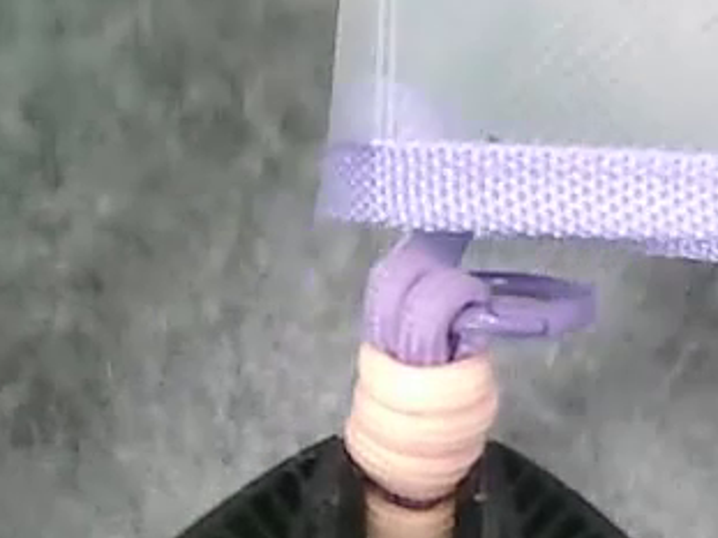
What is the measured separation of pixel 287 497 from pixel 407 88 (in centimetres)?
9.1

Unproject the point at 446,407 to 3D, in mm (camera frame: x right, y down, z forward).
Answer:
(9, 15, 108)

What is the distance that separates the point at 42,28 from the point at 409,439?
11.3cm

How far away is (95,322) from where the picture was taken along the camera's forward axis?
198 millimetres

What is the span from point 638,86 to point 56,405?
4.81 inches

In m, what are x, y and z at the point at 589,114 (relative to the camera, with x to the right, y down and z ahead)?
(0.041, -0.027, 0.182)

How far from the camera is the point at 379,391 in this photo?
0.111 m

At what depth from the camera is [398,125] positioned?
0.184m

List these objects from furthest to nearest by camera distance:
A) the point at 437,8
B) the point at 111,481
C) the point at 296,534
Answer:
the point at 111,481
the point at 437,8
the point at 296,534

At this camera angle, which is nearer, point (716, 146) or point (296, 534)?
point (296, 534)

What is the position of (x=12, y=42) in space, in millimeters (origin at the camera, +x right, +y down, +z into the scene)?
(-58, -38, 187)

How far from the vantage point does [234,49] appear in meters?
0.185

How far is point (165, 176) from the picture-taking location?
0.626 ft

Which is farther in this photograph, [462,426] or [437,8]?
[437,8]

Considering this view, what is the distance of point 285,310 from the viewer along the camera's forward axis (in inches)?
7.67

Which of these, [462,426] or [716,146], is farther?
[716,146]

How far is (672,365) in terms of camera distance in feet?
0.628

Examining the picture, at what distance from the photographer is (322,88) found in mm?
185

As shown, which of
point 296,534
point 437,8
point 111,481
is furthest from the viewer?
point 111,481

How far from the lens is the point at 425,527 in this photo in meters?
0.118

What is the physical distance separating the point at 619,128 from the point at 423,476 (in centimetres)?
9.3

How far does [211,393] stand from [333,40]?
0.227ft
